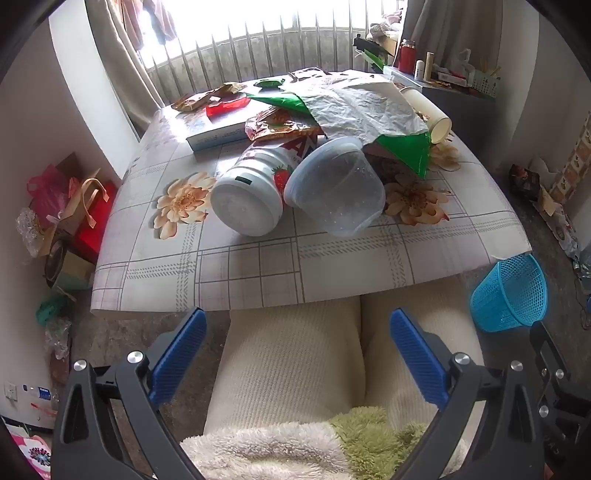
Q: Does the white strawberry-print jar at [251, 192] or the green bag at [406, 151] sit farther from the camera?
A: the green bag
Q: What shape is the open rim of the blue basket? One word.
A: Round
Q: Along the viewing direction, how far away is the low table at [258, 273]? Use cm.
A: 19.7cm
Q: Kindly provide the distance between the green bag at [406, 151] and the spot at pixel [153, 203]. Use cm.
A: 31.9cm
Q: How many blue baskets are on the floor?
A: There is one blue basket on the floor.
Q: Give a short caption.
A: Cluttered table by a bright window
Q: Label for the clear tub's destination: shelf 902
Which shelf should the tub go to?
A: Shelf 902
Q: Are the camera and the tipped paper cup at [430, 110] more than 40cm apart? (yes/no)
A: no
